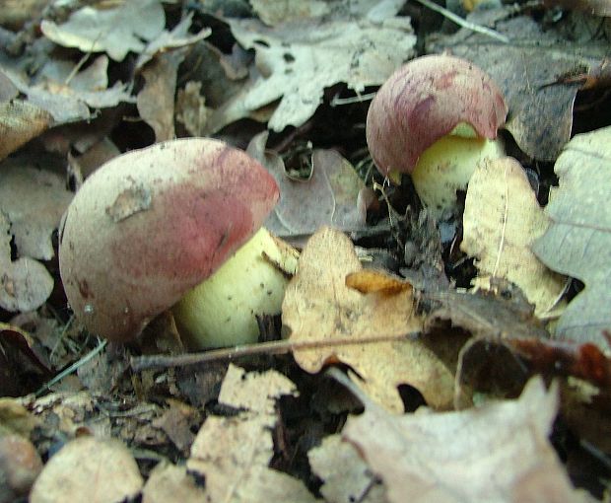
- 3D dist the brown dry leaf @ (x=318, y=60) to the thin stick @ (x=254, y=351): 201 mm
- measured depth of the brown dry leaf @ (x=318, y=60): 423 mm
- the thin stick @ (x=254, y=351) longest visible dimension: 82 mm
